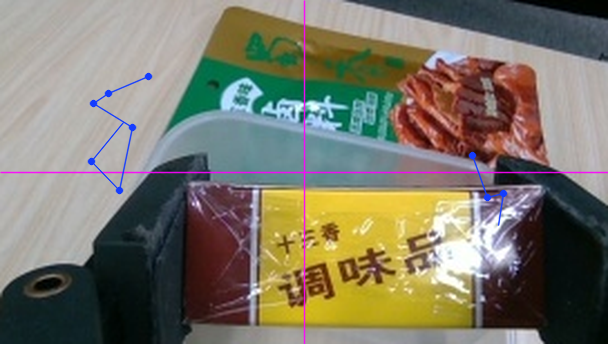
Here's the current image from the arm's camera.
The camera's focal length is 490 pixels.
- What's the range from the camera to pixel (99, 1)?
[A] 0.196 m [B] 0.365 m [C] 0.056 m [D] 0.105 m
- [B] 0.365 m
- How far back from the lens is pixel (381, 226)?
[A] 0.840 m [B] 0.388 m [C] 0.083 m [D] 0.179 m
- [C] 0.083 m
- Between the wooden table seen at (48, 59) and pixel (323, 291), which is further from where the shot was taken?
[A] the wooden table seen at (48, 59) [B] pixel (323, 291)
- [A] the wooden table seen at (48, 59)
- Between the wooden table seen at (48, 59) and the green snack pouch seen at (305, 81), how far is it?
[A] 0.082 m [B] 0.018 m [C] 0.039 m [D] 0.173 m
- [D] 0.173 m
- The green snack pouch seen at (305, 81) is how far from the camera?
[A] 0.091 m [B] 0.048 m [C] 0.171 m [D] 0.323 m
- [D] 0.323 m
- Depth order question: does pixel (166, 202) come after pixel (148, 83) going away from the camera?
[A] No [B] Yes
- [A] No
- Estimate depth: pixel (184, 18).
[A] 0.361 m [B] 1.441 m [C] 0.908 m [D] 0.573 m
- [A] 0.361 m
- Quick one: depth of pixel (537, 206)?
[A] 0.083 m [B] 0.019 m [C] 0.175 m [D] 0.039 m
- [A] 0.083 m
